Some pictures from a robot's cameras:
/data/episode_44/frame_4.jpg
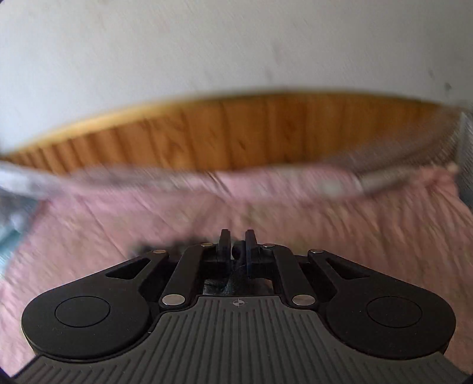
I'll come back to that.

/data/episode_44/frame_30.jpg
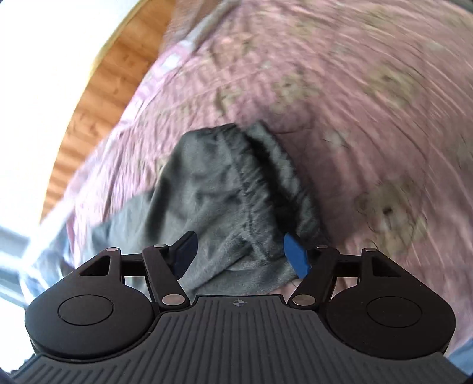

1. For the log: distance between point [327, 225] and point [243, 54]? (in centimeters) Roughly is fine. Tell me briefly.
About 30 cm, straight-line.
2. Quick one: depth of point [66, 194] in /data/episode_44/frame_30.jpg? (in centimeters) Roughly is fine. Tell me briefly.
Somewhere near 64 cm.
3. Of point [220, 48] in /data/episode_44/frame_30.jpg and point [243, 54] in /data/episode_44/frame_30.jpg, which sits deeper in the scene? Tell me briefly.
The farther one is point [220, 48] in /data/episode_44/frame_30.jpg.
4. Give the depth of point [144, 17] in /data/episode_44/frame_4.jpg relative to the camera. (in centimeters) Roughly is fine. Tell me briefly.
It's 27 cm away.
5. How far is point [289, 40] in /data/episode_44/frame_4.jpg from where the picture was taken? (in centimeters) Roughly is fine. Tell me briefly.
Its depth is about 29 cm.
